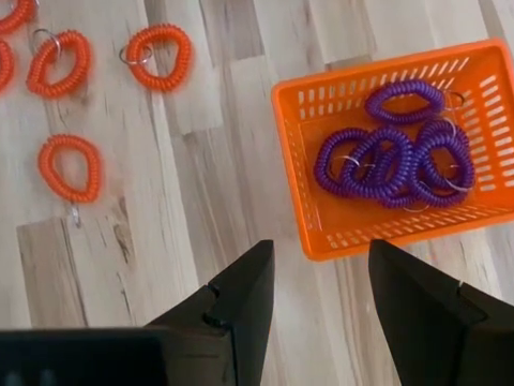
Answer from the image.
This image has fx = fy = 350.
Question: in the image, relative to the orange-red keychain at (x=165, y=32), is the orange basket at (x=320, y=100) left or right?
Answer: right

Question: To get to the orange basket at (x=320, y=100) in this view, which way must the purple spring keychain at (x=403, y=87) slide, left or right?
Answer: left

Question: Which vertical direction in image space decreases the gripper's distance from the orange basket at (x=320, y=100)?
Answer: up

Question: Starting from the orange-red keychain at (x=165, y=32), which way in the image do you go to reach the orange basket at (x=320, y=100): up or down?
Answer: down

